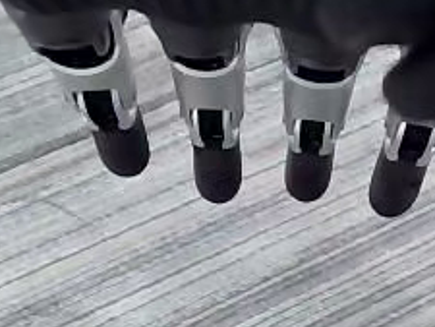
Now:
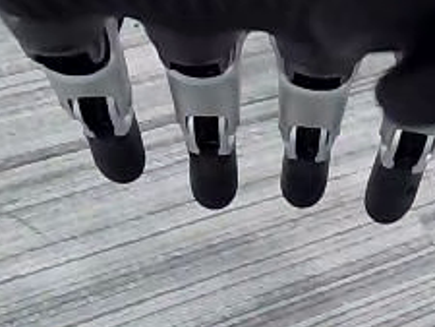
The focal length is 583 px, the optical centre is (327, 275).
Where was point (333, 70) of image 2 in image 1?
on the gripper
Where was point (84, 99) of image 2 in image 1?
on the gripper
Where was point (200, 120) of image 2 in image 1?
on the gripper
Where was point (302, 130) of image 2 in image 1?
on the gripper
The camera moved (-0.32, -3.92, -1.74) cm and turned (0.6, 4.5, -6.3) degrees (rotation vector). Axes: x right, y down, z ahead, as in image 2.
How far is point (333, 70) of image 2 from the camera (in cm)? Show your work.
Match in image 1: it moves with the camera, so can't triangulate
Depth ≈ 10.5 cm
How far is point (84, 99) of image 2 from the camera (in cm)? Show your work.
Match in image 1: it moves with the camera, so can't triangulate
Depth ≈ 12.6 cm
